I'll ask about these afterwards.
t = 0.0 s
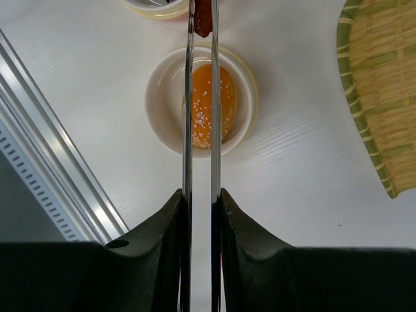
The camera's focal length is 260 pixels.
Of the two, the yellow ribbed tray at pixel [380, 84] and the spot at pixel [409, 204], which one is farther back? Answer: the spot at pixel [409, 204]
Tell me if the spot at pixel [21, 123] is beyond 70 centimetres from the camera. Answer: no
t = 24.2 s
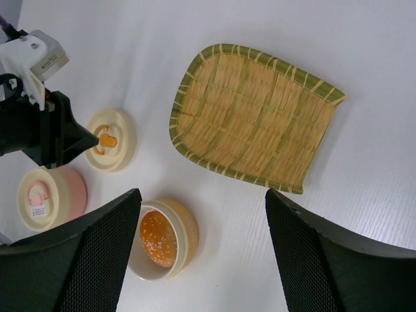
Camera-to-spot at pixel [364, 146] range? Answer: about 30.0 centimetres
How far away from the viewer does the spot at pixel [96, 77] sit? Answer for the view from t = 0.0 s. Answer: about 31.8 centimetres
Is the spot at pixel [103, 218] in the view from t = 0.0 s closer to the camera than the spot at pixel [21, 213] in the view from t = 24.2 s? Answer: yes
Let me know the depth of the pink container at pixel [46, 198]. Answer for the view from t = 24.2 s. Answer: about 45.1 centimetres
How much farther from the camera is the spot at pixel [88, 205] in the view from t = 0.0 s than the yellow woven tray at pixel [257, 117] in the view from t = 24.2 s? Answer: 5.4 centimetres
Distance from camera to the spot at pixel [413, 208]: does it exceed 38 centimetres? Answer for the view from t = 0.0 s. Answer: no
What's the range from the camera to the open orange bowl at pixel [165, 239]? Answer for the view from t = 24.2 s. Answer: about 35.4 centimetres
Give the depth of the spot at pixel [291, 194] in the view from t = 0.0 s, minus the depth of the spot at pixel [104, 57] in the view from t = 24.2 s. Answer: -16.8 centimetres
